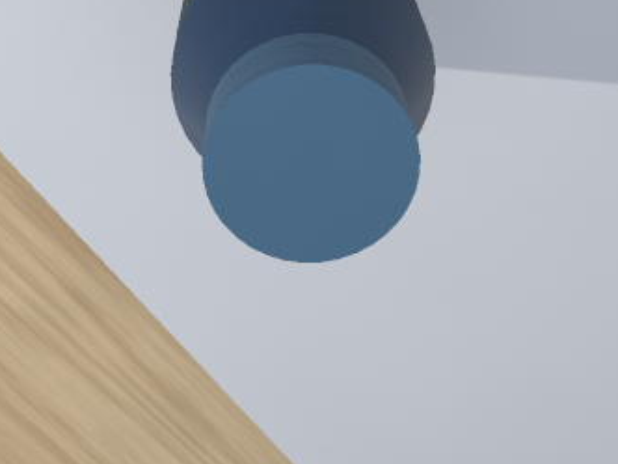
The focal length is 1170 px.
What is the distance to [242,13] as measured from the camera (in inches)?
6.83

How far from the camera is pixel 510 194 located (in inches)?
11.26

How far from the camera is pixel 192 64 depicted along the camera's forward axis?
0.18 meters

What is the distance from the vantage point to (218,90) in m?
0.17

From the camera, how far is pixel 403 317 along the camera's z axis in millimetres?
301

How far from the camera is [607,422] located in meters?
0.32

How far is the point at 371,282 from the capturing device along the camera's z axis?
0.971 feet
